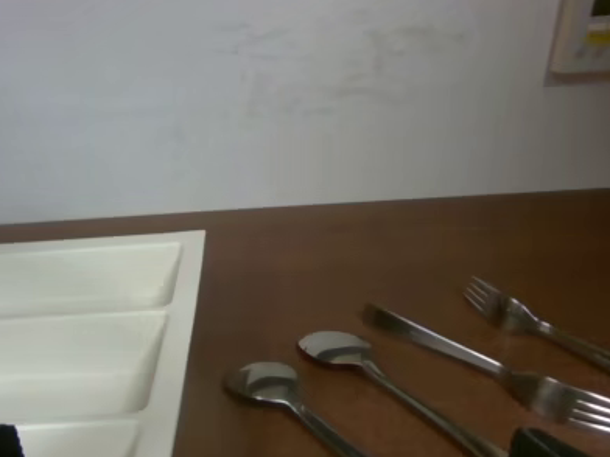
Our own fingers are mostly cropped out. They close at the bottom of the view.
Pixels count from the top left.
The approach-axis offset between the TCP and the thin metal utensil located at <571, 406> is 7 inches.
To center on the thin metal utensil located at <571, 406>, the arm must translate right.
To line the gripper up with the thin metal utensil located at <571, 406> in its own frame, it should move 8 inches to the right and 6 inches down.
